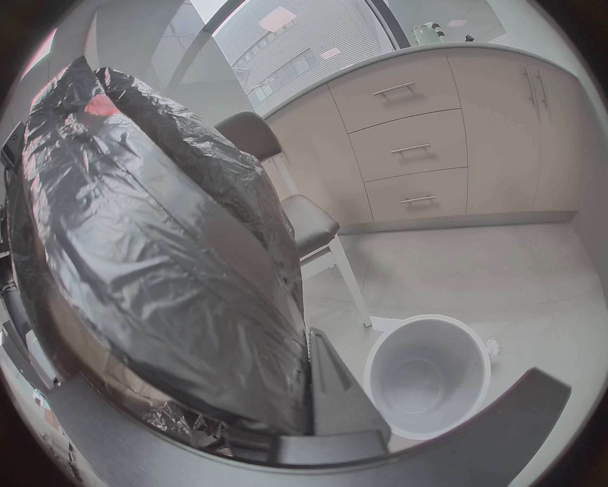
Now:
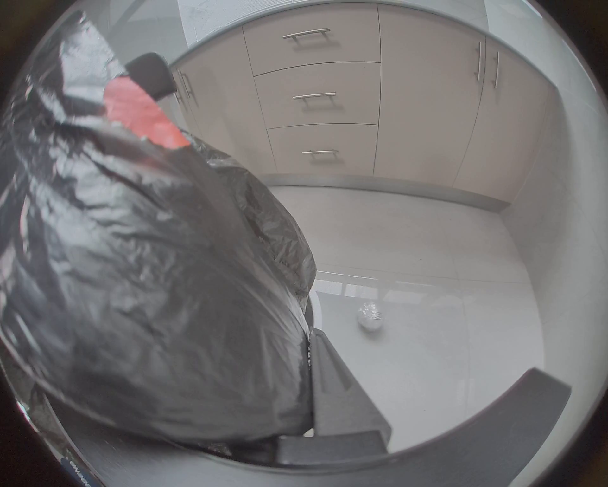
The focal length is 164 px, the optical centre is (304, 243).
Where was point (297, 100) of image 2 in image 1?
[393, 154]
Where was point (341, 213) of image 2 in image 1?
[443, 255]
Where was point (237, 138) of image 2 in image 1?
[334, 192]
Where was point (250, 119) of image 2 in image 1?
[347, 174]
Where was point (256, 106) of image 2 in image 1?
[352, 161]
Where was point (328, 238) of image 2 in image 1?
[438, 283]
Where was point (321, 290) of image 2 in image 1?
hidden
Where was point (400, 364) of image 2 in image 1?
out of view
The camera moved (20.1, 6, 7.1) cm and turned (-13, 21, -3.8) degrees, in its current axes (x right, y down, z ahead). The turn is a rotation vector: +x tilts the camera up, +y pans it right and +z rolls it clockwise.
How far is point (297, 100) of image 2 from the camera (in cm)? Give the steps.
Match in image 1: (393, 154)
Lens distortion: too large to triangulate
Depth by eye ≈ 48.7 cm
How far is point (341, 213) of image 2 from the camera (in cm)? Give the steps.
Match in image 1: (443, 255)
Lens distortion: too large to triangulate
Depth by eye ≈ 69.9 cm
